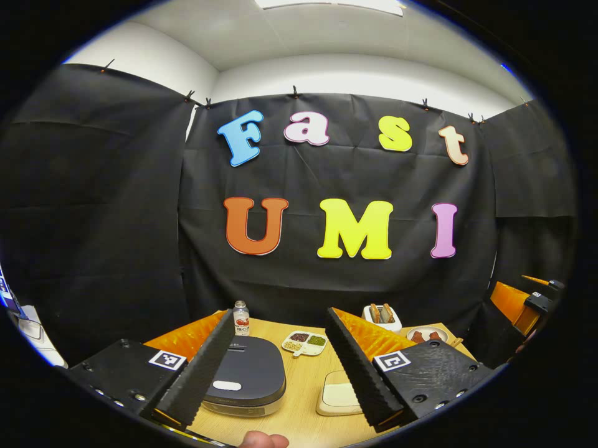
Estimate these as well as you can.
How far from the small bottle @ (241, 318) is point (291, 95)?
My estimate is 121.9 centimetres.
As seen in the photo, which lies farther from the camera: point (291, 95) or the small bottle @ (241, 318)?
My answer is point (291, 95).
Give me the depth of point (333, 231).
It's 85.3 centimetres away.
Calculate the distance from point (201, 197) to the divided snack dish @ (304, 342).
About 88.7 centimetres apart.
